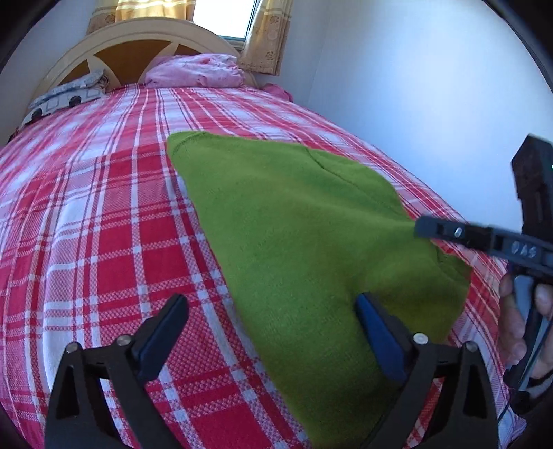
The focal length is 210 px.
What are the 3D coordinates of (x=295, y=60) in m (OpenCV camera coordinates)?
(0.227, -1.579, 1.400)

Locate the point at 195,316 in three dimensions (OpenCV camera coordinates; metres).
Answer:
(-0.047, 0.051, 0.121)

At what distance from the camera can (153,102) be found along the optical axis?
1.693 ft

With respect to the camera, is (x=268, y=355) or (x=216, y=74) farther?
(x=216, y=74)

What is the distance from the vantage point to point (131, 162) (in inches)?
9.05

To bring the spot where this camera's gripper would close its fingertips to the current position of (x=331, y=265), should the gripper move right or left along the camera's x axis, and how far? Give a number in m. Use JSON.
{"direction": "right", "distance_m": 0.036}

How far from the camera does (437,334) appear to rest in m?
0.11

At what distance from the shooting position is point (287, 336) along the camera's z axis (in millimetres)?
96

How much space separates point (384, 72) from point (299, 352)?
1.78 metres

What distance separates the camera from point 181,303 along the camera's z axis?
0.10 meters

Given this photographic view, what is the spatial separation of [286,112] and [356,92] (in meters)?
1.21

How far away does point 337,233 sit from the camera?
0.455ft

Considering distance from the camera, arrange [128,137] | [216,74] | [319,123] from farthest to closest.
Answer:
[216,74]
[319,123]
[128,137]

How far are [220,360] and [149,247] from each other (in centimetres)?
10.3

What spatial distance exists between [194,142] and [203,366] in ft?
0.69

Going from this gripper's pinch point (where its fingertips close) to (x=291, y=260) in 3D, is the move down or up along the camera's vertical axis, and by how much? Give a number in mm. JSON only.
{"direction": "up", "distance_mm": 22}

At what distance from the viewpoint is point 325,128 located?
55.4 centimetres

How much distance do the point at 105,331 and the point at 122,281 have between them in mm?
40

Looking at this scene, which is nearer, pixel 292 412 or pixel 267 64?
pixel 292 412

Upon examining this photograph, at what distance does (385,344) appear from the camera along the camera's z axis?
73 millimetres

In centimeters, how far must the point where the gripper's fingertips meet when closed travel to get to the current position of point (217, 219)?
5.9

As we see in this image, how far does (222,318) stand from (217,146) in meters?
0.17

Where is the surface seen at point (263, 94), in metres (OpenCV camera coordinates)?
(-0.036, -0.719, 0.899)

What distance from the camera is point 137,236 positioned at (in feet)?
0.50

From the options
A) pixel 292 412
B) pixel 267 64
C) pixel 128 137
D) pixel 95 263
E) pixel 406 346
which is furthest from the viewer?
pixel 267 64

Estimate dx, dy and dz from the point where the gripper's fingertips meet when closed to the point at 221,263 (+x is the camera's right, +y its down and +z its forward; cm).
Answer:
(-3.1, -1.7, 0.4)

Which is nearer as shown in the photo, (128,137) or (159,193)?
(159,193)
